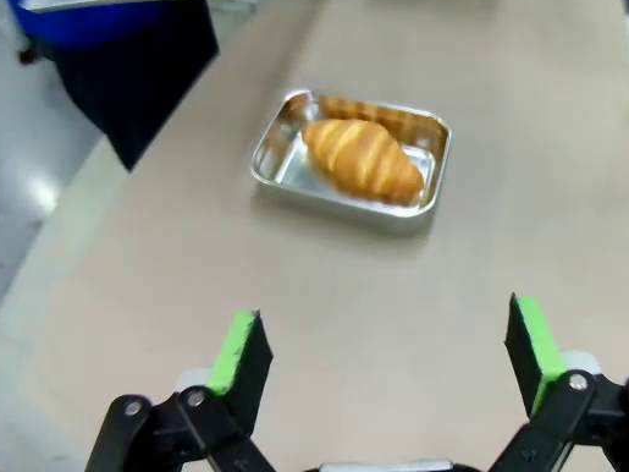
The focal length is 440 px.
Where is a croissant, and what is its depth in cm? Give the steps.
Position in the image: (354, 151)
Endpoints: (324, 120), (408, 205)
Apparent size = sqrt((408 - 324)**2 + (205 - 120)**2) = 120 px
Real size ~ 12.8 cm
Depth = focal length * real size / apparent size = 440 * 12.8 / 120 = 46.9 cm
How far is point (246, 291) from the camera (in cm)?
40.5
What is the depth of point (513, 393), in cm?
35.1
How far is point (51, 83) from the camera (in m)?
1.88
